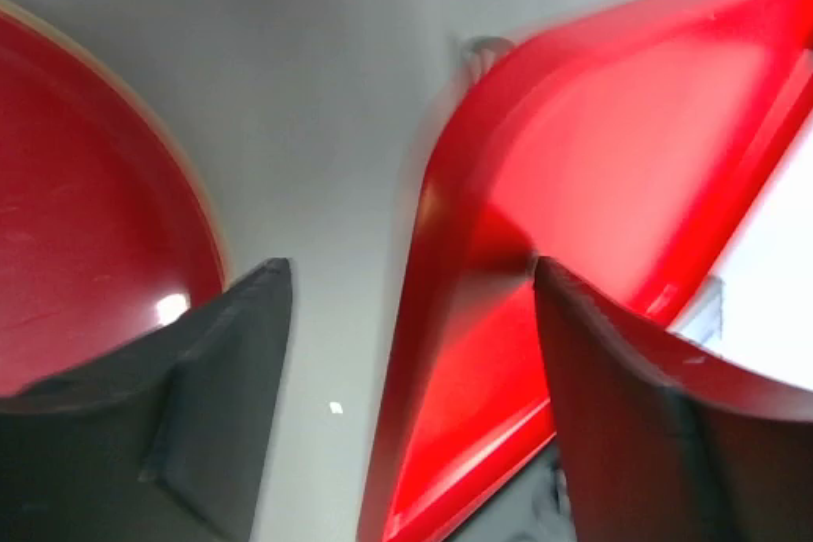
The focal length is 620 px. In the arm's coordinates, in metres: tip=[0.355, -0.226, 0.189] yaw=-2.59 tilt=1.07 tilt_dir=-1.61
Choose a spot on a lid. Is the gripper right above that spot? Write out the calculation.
Lid: at (604, 195)
Spot straight below the gripper: (411, 273)
Gap right in the picture ~ 0.054 m
Gap up in the picture ~ 0.017 m
Picture right, in the arm's axes = (cos(yaw), sin(yaw)) = (cos(-2.59), sin(-2.59)) = (-0.852, -0.524)
Picture up, in the arm's axes = (-sin(yaw), cos(yaw)) = (0.524, -0.852)
Move = gap right * picture right + gap up * picture up = 0.054 * (-0.852, -0.524) + 0.017 * (0.524, -0.852) = (-0.037, -0.043) m
Target = tip + move = (0.355, -0.226) + (-0.037, -0.043) = (0.318, -0.269) m
Length of the move = sqrt((-0.037)**2 + (-0.043)**2) = 0.057 m
Lined up (within 0.02 m)? 0.057 >= 0.02, so no
